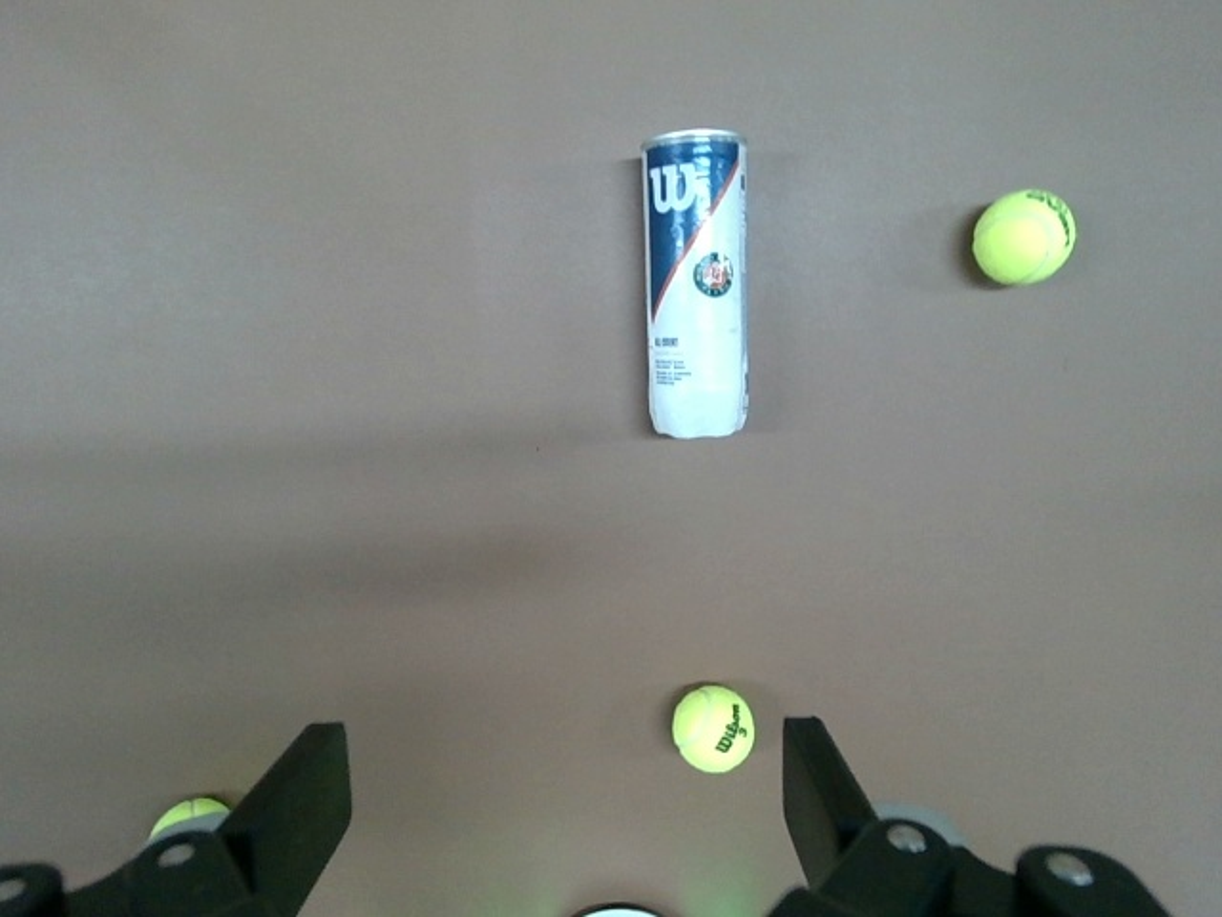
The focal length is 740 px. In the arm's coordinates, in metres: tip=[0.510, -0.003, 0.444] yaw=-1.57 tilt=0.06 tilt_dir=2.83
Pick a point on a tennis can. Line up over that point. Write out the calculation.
Tennis can: pixel (695, 285)
Going straight down, the gripper lands at: (607, 440)
Gap right in the picture ~ 0.064 m
Gap up in the picture ~ 0.118 m
Picture right, in the arm's axes = (cos(yaw), sin(yaw)) = (cos(-1.57), sin(-1.57)) = (0.001, -1.000)
Picture up, in the arm's axes = (-sin(yaw), cos(yaw)) = (1.000, 0.001)
Move = gap right * picture right + gap up * picture up = 0.064 * (0.001, -1.000) + 0.118 * (1.000, 0.001) = (0.118, -0.064) m
Goal = tip + move = (0.510, -0.003) + (0.118, -0.064) = (0.628, -0.067) m
Length of the move = sqrt(0.118**2 + (-0.064)**2) = 0.134 m
Lined up before the move (within 0.02 m)? 0.134 >= 0.02, so no
